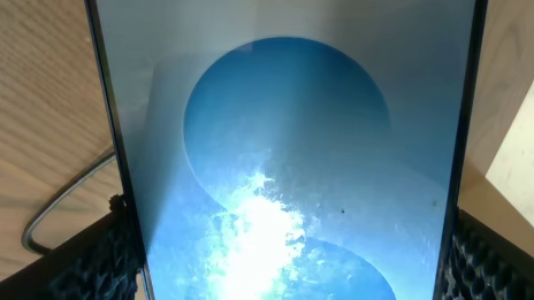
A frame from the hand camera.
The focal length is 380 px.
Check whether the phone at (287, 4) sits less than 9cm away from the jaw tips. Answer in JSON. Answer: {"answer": true}
